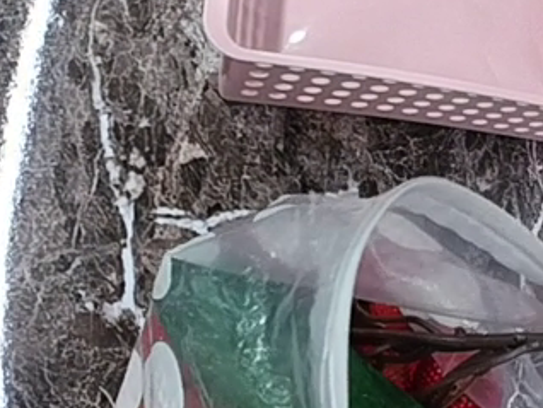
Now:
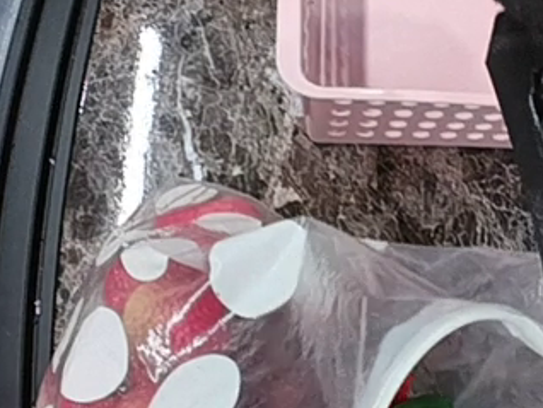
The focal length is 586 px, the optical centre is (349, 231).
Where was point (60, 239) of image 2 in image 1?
out of view
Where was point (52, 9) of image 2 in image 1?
out of view
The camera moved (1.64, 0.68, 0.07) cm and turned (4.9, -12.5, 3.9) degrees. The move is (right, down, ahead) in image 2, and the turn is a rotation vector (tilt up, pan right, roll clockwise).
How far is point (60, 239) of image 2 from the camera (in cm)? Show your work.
Match in image 1: out of view, so can't triangulate
Estimated depth ~ 29.9 cm
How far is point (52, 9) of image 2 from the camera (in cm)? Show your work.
Match in image 1: out of view, so can't triangulate
Estimated depth ~ 32.5 cm
